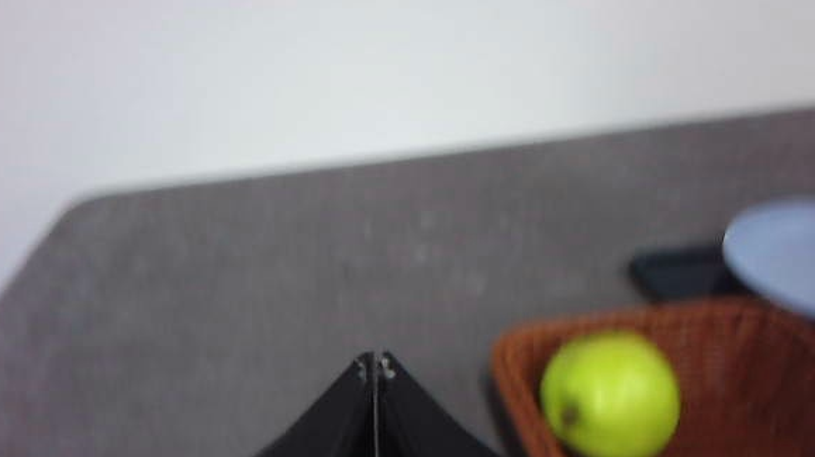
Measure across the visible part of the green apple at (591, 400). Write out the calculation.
True span ≈ 7.4 cm
Endpoints: (541, 400), (679, 400)
Span in pixels = 679 - 541 = 138 px
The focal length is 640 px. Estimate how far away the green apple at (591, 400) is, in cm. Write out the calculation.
Distance = focal length · true span / span in pixels = 640 · 7.4 / 138 = 34.3 cm
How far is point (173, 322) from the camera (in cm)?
56.5
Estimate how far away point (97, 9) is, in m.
0.728
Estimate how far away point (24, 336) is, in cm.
56.7
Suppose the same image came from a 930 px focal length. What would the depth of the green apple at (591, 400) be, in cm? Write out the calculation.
Distance = focal length · true span / span in pixels = 930 · 7.4 / 138 = 49.9 cm
